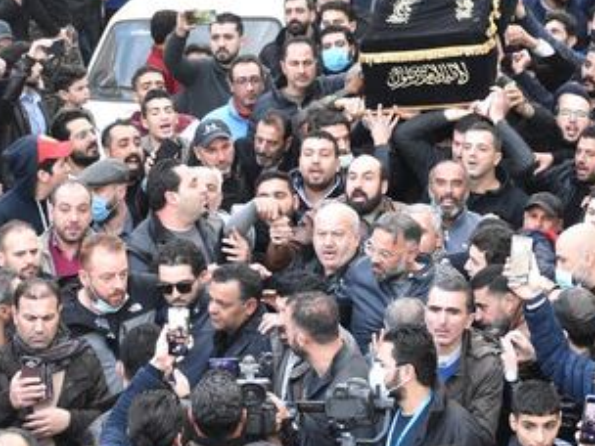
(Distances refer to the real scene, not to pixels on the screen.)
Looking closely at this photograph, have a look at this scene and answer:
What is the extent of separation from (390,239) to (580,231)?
75 centimetres

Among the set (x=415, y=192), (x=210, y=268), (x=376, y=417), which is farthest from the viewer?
(x=415, y=192)

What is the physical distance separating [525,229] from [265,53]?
372 cm

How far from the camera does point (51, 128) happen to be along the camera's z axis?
461 inches

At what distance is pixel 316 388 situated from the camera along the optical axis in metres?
8.76

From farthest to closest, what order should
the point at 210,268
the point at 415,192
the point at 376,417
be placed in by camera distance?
the point at 415,192
the point at 210,268
the point at 376,417

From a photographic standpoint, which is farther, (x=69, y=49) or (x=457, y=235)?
(x=69, y=49)

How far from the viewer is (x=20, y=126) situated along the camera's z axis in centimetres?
1274

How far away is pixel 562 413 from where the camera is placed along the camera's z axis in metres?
8.55

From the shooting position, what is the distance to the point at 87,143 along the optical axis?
37.4 ft

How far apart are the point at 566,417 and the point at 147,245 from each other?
265cm

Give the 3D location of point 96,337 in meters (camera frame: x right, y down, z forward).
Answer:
(-0.77, 0.44, 9.36)

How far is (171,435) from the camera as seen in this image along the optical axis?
25.5ft

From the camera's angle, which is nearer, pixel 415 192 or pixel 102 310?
pixel 102 310

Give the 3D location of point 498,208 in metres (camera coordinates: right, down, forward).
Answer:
(0.91, -0.07, 10.96)

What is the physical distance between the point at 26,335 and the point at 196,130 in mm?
3129

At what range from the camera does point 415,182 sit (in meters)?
11.6

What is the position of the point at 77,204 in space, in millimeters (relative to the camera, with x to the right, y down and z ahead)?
(-921, -78, 10264)

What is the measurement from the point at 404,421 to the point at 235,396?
607 mm

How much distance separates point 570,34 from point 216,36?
2013 mm

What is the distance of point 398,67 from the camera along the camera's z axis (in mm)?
11825

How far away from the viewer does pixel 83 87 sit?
507 inches

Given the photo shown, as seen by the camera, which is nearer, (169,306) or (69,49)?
(169,306)
